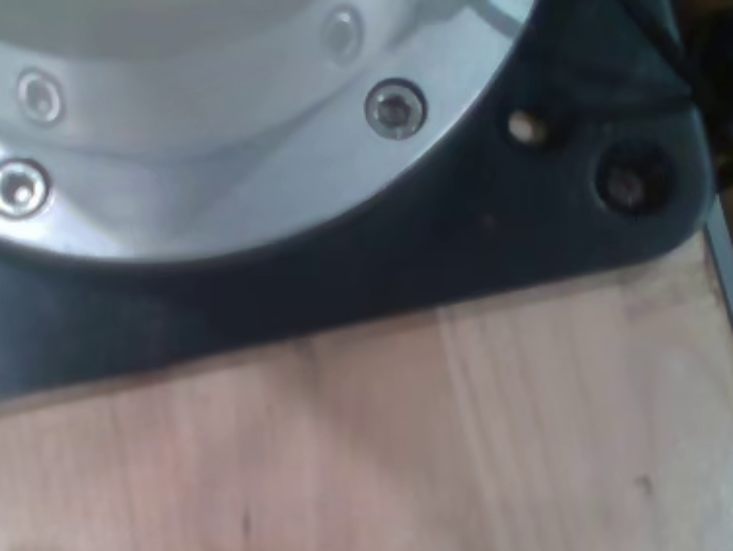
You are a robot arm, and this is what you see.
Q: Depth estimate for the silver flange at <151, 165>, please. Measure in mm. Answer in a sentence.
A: The range from the camera to the silver flange at <151, 165> is 164mm.
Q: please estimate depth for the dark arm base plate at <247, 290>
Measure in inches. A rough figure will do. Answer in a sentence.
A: Seen from the camera, the dark arm base plate at <247, 290> lies at a depth of 7in.
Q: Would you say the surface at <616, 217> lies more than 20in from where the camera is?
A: no
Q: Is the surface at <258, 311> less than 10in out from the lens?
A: yes
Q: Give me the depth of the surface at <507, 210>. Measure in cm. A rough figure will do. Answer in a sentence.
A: In this image, the depth of the surface at <507, 210> is roughly 18cm.
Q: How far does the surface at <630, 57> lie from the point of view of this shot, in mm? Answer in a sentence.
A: The surface at <630, 57> has a depth from the camera of 183mm.
